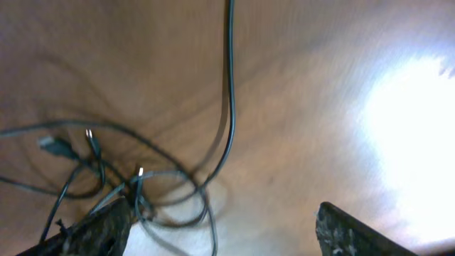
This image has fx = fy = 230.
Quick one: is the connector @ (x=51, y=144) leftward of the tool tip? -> yes
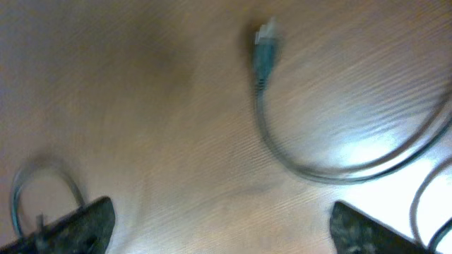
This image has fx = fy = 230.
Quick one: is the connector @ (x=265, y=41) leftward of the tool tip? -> no
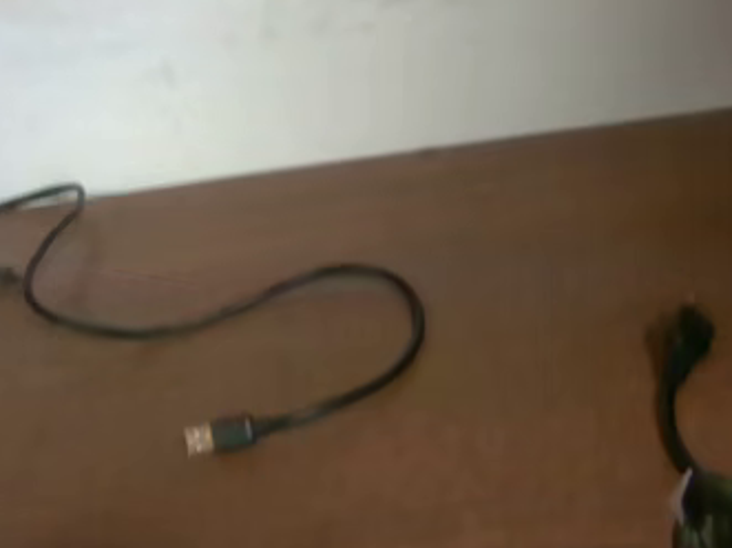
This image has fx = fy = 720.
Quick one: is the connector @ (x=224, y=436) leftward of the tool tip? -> yes
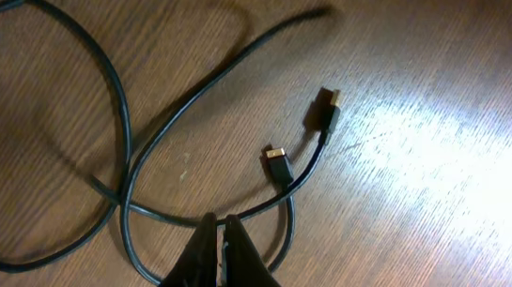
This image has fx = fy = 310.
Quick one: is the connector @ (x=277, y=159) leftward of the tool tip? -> no
